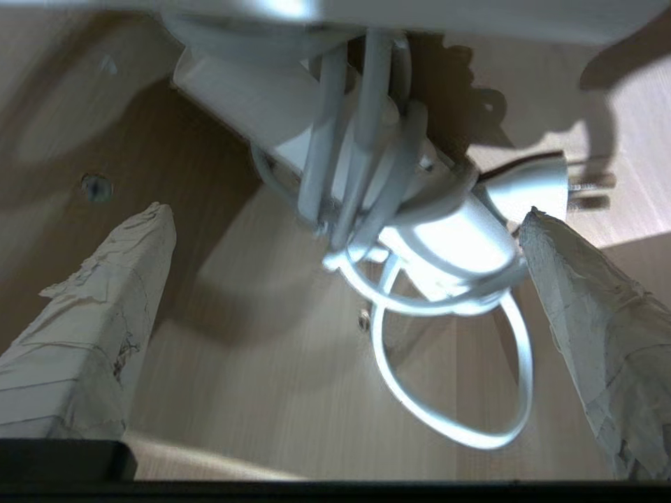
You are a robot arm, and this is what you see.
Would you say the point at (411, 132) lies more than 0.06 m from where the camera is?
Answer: Yes.
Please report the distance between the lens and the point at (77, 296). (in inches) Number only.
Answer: 3.2
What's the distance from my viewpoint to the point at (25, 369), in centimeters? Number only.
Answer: 6.9
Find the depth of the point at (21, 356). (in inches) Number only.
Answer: 2.8
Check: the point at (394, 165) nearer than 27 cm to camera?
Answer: Yes.
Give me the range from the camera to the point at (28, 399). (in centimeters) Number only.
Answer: 6.4
